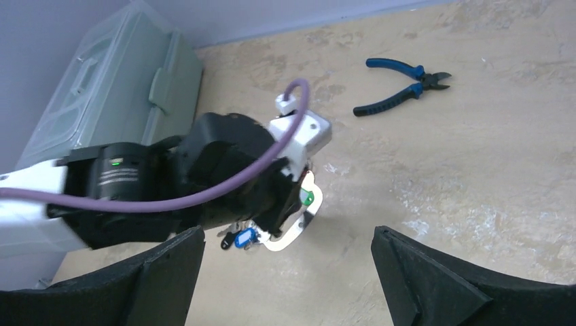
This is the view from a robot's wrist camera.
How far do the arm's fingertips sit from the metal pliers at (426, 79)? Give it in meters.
about 0.415 m

